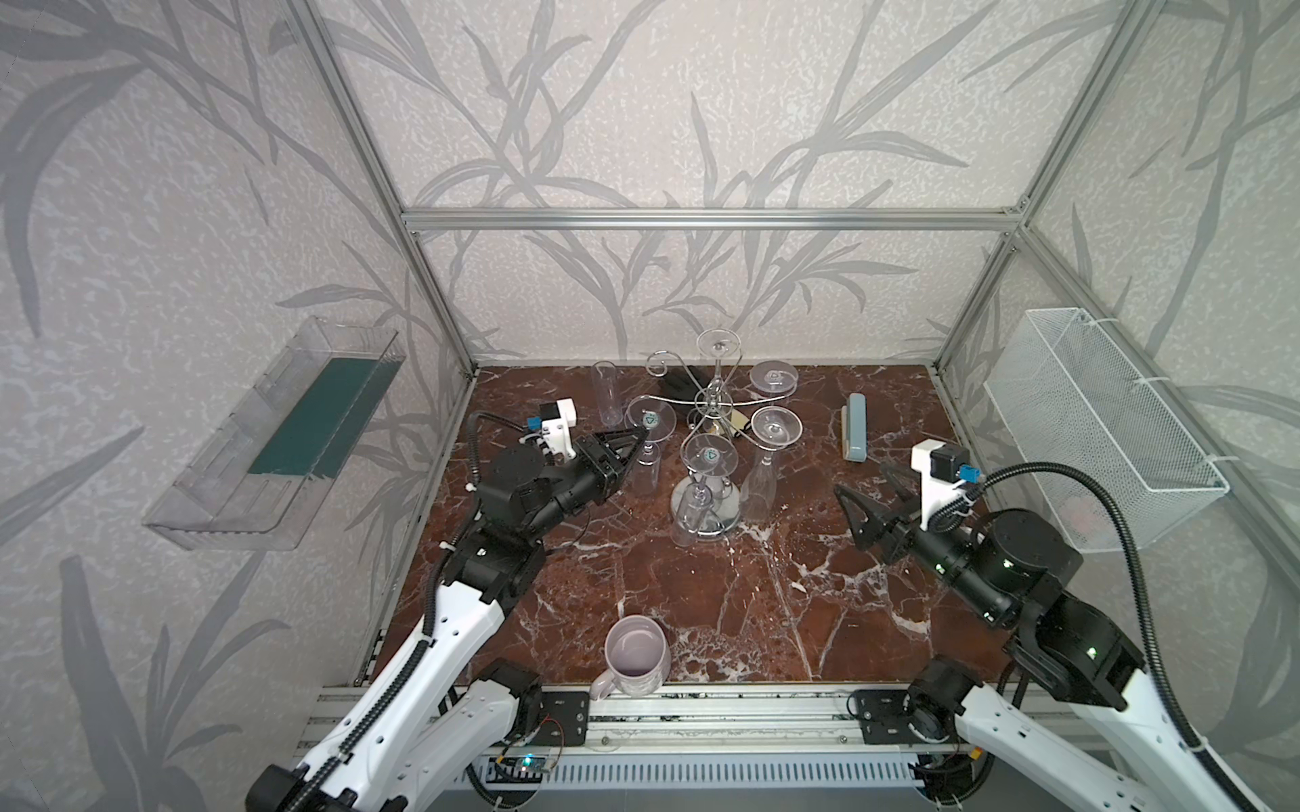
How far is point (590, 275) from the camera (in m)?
1.090
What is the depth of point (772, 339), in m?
1.236
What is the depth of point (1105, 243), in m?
0.812
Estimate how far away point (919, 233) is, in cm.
102.2
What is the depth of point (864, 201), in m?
0.972
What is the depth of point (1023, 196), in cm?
94.6
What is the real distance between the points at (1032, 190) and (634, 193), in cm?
74.3
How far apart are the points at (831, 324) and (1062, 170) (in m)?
0.502
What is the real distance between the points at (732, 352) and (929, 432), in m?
0.588
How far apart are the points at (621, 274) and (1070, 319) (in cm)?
83.3
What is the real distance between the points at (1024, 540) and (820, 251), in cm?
75.8
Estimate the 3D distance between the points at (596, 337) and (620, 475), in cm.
67.0
